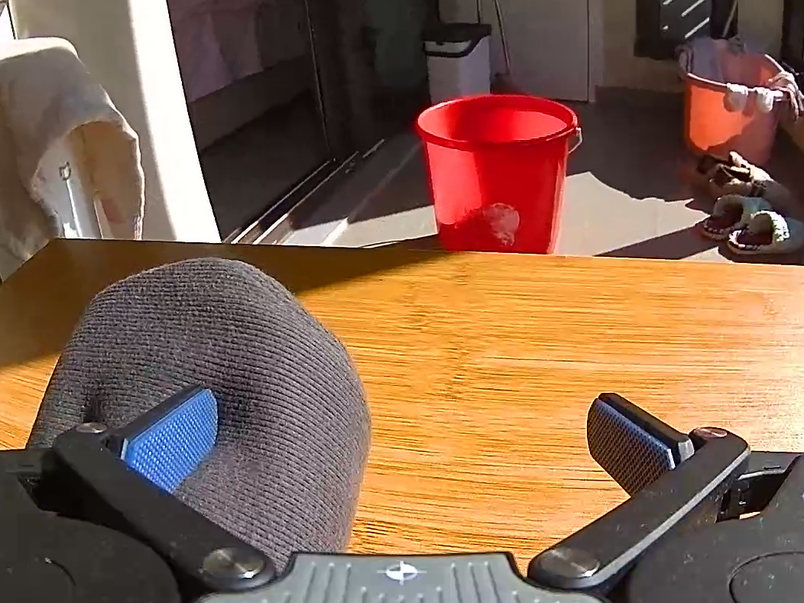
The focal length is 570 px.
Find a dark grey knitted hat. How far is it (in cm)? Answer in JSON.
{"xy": [213, 354], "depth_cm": 13.9}
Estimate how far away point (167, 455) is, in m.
0.101
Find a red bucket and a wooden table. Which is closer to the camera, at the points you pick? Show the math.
Red bucket: pixel (500, 170), depth ~ 108.1 cm
Wooden table: pixel (588, 338), depth ~ 25.3 cm
Compare the depths: 25.3 < 108.1
Closer to the camera: wooden table
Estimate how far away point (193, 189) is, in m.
0.958
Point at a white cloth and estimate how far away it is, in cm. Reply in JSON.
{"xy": [22, 140], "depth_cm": 36.0}
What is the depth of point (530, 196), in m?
1.119
